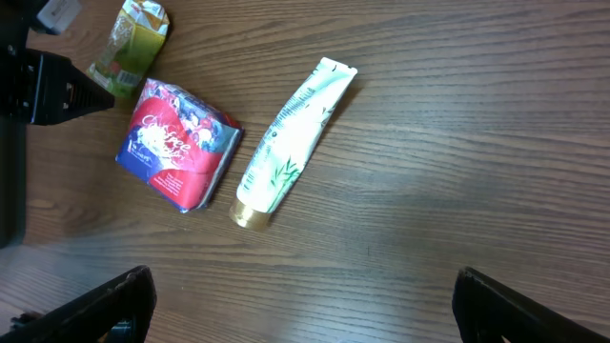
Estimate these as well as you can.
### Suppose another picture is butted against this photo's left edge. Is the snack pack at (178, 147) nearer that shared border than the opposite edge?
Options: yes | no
yes

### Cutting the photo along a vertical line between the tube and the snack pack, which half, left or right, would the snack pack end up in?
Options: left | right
left

